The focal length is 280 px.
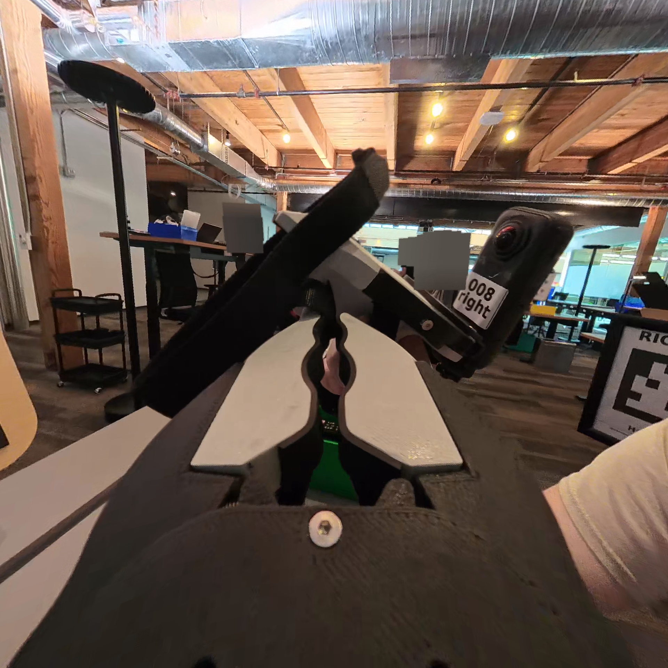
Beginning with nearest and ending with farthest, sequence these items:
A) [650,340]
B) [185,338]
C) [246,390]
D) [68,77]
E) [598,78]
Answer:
[246,390]
[185,338]
[650,340]
[68,77]
[598,78]

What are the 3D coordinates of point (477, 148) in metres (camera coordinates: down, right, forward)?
(-3.231, 2.509, 4.887)

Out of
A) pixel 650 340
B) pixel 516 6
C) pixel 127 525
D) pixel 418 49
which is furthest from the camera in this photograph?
pixel 418 49

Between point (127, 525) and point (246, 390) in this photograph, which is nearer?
point (127, 525)

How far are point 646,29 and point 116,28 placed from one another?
338.6 cm

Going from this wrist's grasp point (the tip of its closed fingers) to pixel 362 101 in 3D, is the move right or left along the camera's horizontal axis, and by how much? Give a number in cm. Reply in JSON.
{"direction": "right", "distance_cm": 40.4}

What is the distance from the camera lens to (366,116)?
4381mm

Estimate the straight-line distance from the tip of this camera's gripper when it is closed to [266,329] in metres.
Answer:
0.035

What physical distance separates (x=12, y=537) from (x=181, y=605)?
1.742 ft

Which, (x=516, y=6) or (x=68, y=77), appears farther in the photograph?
(x=516, y=6)

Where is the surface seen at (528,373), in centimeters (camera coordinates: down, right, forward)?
(49.8, 247.8, 356.8)

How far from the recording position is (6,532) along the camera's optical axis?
1.157 ft

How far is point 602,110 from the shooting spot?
322.1 cm

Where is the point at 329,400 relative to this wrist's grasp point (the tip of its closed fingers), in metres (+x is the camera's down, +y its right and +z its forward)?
(0.056, -0.002, 0.057)

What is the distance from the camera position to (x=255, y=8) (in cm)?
191.0

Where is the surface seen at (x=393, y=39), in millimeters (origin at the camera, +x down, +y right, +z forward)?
(-1963, 398, 1868)

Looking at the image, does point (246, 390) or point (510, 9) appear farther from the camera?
point (510, 9)

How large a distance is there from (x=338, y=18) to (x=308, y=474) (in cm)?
269.8

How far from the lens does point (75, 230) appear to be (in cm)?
409.2

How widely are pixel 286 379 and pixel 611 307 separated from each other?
6.831m

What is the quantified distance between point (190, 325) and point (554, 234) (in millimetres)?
204

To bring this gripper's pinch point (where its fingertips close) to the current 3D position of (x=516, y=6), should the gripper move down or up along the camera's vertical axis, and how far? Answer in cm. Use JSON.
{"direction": "up", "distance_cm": 191.0}

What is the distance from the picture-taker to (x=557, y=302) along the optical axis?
193.50 inches

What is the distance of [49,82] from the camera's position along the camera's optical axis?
8.182ft

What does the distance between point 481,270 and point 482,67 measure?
2767 millimetres

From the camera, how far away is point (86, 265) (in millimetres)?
4282

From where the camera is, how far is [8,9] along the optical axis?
1856 mm
